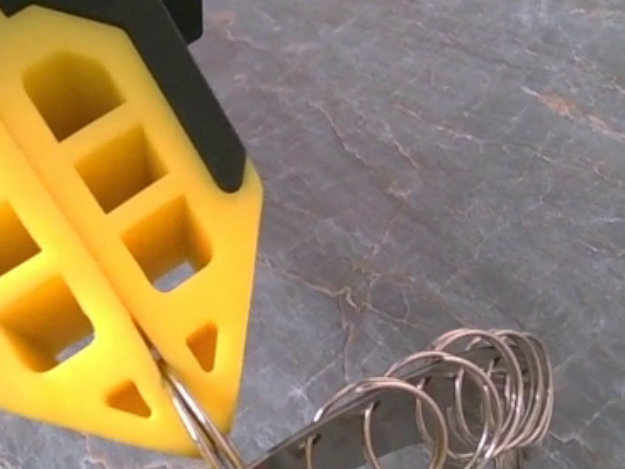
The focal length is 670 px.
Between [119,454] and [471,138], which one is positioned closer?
[119,454]

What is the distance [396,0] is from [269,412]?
0.318m

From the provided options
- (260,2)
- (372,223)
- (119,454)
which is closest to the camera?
(119,454)

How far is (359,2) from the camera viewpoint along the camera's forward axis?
475mm

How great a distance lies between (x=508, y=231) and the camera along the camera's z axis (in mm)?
310

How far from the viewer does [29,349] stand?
8.9 cm

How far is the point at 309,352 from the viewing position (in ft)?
0.904

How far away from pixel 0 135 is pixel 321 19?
0.408 meters

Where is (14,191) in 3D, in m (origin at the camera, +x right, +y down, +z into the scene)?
(-0.039, -0.006, 0.083)

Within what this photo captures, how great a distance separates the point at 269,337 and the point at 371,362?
4.5 centimetres

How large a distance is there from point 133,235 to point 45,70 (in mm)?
25

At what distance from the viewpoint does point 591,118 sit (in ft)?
1.171

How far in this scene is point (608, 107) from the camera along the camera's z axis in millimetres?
361

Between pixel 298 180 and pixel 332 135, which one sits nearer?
pixel 298 180

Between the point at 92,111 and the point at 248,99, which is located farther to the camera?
the point at 248,99

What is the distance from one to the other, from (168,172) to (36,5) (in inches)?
1.09

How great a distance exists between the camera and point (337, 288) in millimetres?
298

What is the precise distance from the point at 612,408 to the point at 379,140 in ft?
0.592

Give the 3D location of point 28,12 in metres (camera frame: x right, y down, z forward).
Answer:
(-0.037, -0.029, 0.085)

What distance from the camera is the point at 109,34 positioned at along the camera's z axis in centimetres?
8.9

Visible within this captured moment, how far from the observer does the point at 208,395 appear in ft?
0.298

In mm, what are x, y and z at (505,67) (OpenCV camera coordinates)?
(108, -94, 398)

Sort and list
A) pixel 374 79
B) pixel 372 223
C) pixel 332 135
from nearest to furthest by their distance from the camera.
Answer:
pixel 372 223 < pixel 332 135 < pixel 374 79
